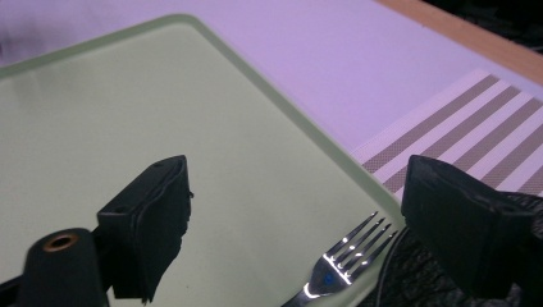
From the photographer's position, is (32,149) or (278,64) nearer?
(32,149)

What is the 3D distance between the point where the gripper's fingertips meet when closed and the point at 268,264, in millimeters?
99

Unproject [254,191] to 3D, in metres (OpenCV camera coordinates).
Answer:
(-0.013, 0.030, 0.217)

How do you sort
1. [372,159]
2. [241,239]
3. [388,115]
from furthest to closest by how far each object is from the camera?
[388,115] > [372,159] > [241,239]

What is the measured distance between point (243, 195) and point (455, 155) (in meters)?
0.183

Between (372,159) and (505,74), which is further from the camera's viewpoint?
(505,74)

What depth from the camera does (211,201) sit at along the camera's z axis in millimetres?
212

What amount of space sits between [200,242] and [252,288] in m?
0.048

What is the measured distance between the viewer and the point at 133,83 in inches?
11.54

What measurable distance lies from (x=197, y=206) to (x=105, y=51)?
0.810ft

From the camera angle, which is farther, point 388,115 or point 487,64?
point 487,64

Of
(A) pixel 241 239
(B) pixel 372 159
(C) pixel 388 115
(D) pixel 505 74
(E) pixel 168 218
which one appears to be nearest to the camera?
(E) pixel 168 218

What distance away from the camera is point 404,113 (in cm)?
26.8

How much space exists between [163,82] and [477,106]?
0.319m

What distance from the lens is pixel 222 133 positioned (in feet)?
0.824

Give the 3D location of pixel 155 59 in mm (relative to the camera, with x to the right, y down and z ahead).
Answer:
(-132, -108, 318)

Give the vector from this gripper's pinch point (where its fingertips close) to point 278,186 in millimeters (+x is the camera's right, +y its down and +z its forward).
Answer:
(-3, 19, 107)

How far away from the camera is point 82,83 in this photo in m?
0.293

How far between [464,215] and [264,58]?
0.286 m

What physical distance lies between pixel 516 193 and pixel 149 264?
0.239m

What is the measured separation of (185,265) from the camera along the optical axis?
0.605 ft

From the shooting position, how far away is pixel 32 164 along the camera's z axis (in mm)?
231

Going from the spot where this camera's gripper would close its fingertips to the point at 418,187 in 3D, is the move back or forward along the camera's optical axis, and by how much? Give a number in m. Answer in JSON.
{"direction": "back", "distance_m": 0.025}

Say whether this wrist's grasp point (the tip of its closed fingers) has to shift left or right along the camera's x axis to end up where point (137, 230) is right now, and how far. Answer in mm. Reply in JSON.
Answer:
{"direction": "left", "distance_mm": 38}

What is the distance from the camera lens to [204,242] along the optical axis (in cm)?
19.3

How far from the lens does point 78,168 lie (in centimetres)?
22.9

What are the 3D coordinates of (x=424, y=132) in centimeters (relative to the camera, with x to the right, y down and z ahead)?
(14.0, -1.9, 25.3)
